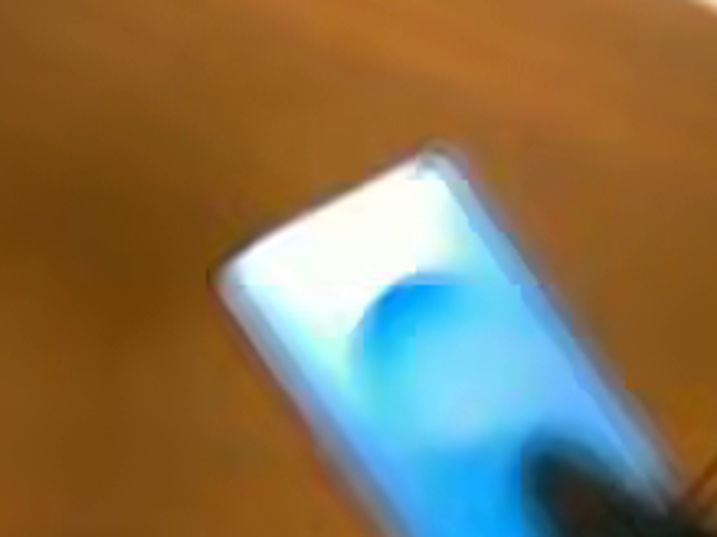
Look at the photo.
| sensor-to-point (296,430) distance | 48.8 cm |
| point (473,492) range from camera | 26.6 cm |
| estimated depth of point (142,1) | 53.6 cm |
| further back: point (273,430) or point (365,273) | point (273,430) |
